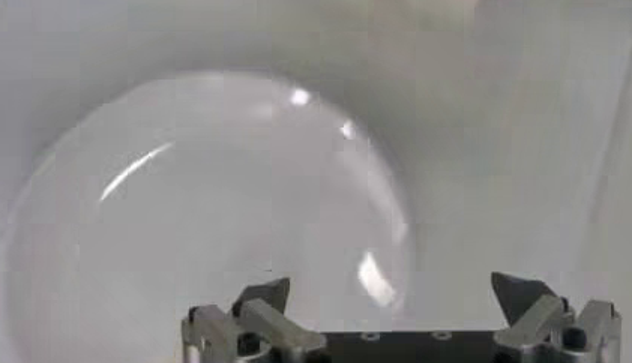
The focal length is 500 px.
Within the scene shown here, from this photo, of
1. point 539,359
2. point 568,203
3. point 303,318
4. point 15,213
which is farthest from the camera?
point 568,203

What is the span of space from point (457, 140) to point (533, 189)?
108mm

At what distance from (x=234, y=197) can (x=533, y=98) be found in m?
0.32

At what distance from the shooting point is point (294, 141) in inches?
16.78

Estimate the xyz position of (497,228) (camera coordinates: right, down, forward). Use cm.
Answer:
(18.9, 4.9, 49.9)

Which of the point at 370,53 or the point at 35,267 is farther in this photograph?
the point at 370,53

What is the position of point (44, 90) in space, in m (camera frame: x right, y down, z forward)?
(-0.197, -0.067, 0.386)

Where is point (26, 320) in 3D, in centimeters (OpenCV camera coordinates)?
(-21.0, 10.1, 39.1)

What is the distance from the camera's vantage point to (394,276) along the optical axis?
1.510ft

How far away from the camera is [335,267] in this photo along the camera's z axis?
44.9 centimetres

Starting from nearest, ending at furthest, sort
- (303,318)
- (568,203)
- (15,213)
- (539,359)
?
(539,359) < (15,213) < (303,318) < (568,203)

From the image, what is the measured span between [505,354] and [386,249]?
30.7 centimetres

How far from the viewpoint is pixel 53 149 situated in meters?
0.38

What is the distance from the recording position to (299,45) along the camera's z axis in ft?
1.42

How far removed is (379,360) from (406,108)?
0.34m

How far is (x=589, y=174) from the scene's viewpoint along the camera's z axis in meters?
0.52

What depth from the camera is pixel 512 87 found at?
48.9cm

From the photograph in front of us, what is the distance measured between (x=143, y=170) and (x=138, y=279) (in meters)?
0.09

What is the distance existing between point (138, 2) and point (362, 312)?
0.32m

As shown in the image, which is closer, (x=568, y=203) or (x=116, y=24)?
(x=116, y=24)

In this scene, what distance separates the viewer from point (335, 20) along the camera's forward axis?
437 millimetres

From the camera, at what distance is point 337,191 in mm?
440

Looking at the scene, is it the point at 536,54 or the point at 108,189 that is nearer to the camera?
the point at 108,189
